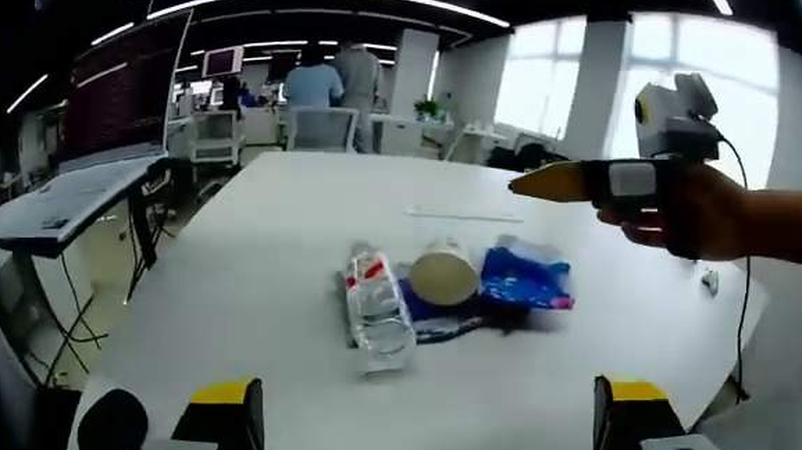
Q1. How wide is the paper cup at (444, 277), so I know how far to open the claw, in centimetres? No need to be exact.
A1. Looks like 7 cm.

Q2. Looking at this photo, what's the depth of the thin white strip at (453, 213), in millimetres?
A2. Depth: 647 mm.

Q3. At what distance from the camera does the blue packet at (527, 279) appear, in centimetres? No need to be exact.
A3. Close to 37 cm.

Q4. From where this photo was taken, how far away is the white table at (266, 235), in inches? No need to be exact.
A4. Depth: 17 in.

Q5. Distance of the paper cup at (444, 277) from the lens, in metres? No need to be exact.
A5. 0.32 m from the camera.

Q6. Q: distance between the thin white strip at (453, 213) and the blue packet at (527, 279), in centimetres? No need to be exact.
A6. Best guess: 32 cm.

